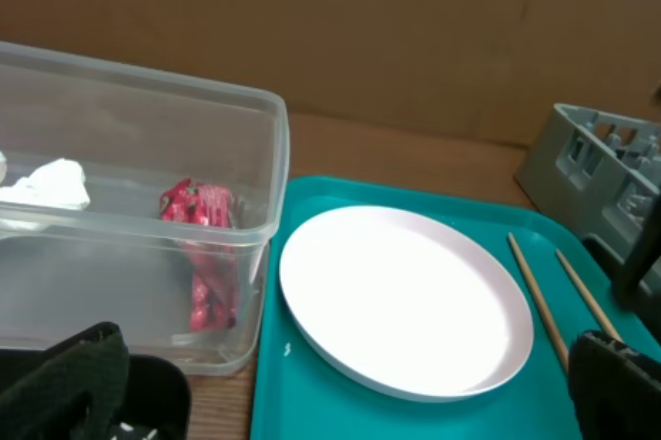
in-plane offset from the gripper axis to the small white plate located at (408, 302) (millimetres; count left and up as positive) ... [-43, -157]
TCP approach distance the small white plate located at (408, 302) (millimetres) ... 199
